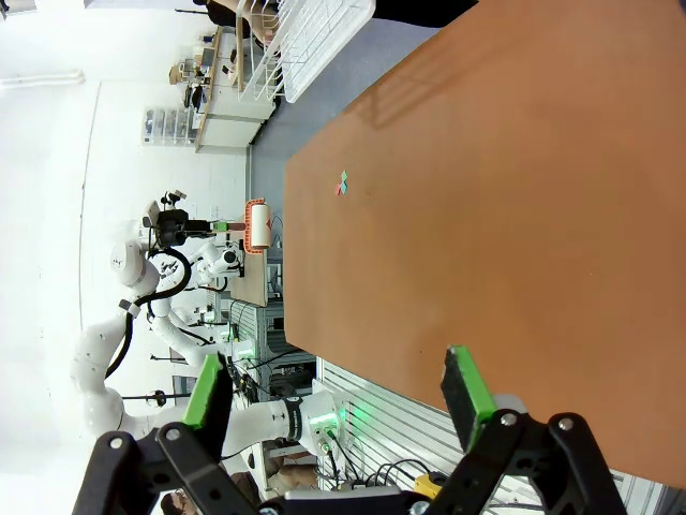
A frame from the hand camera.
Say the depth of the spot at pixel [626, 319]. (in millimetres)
309 mm

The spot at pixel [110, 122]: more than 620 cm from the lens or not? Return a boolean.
False

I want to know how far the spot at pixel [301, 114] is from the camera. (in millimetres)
3284 mm

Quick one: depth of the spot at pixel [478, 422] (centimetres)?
10.1 cm

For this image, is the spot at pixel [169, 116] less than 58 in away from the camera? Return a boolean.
False

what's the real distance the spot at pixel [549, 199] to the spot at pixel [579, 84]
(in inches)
5.6 in

